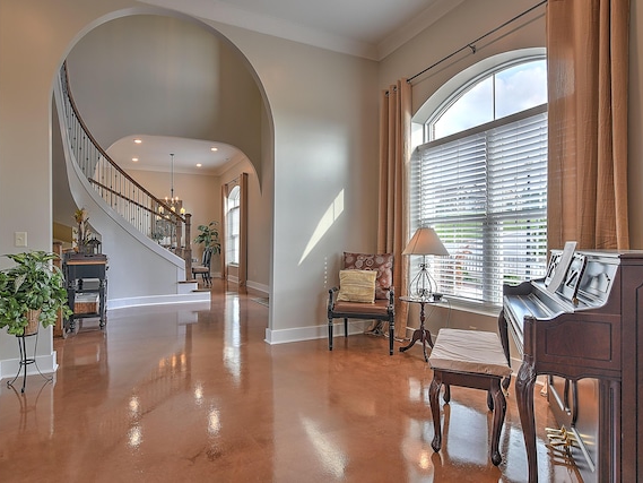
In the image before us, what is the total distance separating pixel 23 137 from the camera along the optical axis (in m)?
3.42

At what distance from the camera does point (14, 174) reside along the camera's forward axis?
3397 millimetres

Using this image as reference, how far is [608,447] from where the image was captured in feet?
5.68

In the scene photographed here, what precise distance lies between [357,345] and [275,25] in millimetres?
3891

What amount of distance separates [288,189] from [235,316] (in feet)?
8.89

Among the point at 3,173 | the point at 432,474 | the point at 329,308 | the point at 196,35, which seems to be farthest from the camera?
the point at 196,35

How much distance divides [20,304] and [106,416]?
1.20m

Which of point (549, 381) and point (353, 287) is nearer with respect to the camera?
point (549, 381)

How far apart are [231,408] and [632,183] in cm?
315

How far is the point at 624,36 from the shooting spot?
2625mm

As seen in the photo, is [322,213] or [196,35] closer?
[322,213]

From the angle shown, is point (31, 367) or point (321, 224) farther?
point (321, 224)

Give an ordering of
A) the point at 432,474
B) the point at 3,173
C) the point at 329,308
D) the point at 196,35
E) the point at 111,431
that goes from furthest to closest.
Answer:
the point at 196,35
the point at 329,308
the point at 3,173
the point at 111,431
the point at 432,474

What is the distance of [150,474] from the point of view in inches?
78.8

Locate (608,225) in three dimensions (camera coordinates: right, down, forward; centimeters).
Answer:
(193, -11, 267)

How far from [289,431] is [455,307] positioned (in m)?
2.48

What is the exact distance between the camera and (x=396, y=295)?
4783 mm

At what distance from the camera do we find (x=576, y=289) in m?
2.08

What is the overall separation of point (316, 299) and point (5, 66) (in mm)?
3868

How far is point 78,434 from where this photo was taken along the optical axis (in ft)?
7.90

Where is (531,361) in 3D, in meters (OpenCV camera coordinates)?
(0.93, 0.53, 1.76)

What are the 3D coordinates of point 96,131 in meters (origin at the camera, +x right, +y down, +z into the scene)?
(-4.26, -2.08, 7.31)

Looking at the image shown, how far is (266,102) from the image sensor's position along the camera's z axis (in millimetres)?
4654
